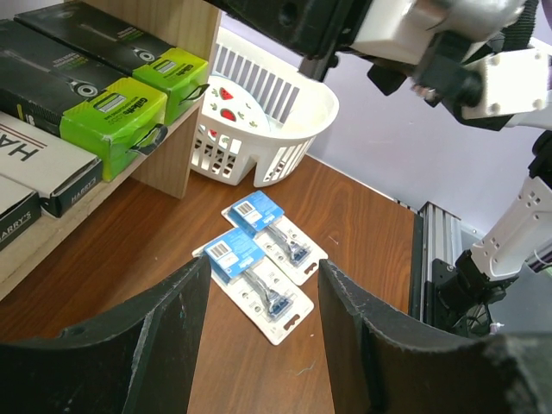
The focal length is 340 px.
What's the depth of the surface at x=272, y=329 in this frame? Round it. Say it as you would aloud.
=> Twenty inches.
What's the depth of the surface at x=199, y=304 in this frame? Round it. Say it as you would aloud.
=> Five inches.
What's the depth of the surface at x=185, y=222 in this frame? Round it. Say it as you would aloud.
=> Twenty-three inches.
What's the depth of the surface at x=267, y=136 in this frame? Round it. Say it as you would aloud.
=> Twenty-two inches.
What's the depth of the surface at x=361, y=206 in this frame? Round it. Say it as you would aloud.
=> Thirty-one inches.
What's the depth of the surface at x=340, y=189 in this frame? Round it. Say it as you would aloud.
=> Thirty-one inches.
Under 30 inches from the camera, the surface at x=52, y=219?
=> Yes.
